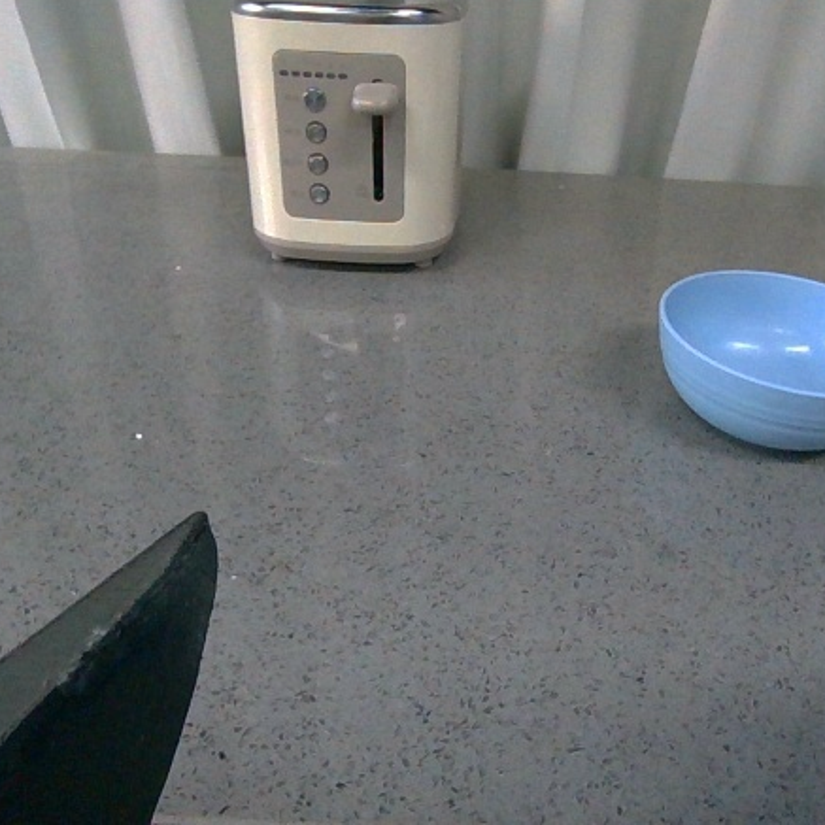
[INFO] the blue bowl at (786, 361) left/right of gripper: right
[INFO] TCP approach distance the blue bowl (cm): 30.7
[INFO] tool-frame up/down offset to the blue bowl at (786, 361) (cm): down: 13.9
